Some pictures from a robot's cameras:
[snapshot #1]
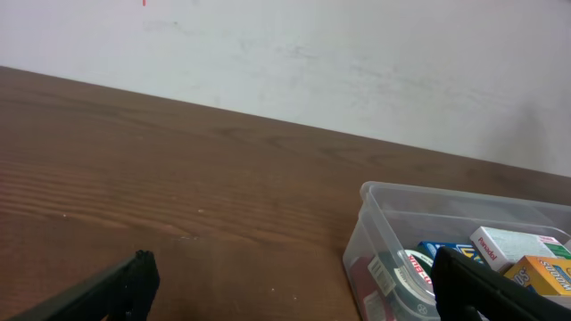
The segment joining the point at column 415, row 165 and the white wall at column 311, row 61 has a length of 29.5 cm.
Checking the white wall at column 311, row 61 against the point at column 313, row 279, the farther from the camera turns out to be the white wall at column 311, row 61.
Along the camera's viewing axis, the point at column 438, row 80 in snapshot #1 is 59.4 cm out.
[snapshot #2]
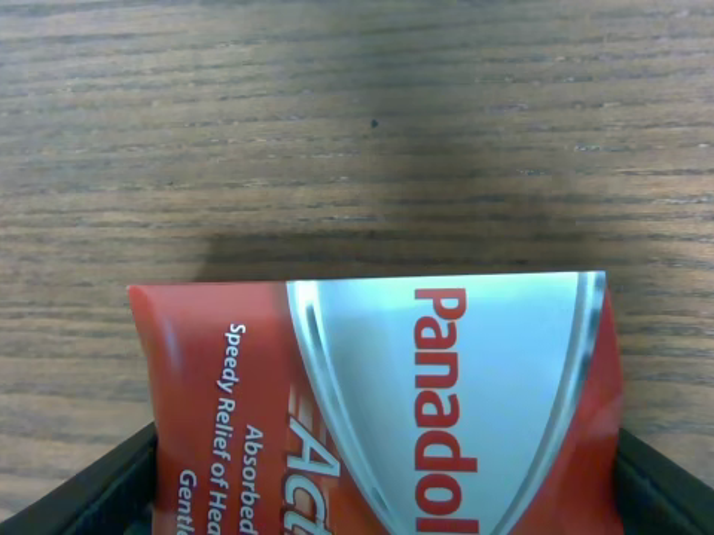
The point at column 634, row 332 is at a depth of 10.8 cm.
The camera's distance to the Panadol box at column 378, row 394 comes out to 7.3 cm.
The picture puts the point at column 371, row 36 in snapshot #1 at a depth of 54.4 cm.
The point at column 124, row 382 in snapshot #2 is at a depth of 12.2 cm.
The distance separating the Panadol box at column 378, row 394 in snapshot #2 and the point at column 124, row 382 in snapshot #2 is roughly 8.0 cm.
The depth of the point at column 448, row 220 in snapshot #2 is 11.9 cm.
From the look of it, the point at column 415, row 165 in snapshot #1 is 59.0 cm from the camera.
